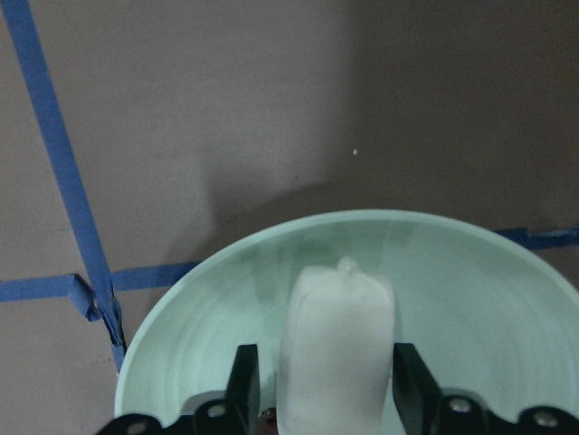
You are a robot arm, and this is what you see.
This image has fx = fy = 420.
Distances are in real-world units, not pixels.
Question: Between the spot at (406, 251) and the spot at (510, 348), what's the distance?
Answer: 0.066 metres

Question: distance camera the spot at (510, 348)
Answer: 0.176 metres

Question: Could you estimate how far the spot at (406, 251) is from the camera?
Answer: 0.160 metres

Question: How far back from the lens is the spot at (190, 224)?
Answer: 0.169 metres

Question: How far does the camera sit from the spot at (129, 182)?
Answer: 0.164 metres

